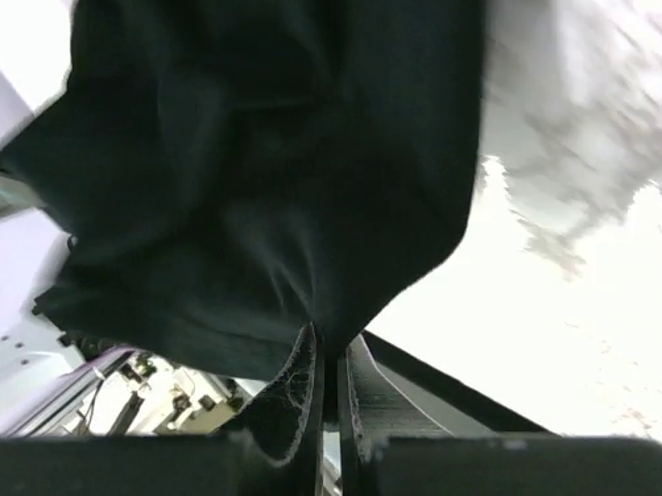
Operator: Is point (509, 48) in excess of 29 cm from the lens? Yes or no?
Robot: No.
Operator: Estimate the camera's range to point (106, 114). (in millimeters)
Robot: Somewhere near 216 mm.
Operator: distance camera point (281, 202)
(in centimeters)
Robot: Roughly 18.3 cm.
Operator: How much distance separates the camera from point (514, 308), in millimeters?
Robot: Roughly 186 mm.
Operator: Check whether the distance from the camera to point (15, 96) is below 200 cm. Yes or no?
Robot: Yes.
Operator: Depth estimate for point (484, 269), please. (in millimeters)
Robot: Depth: 184 mm.
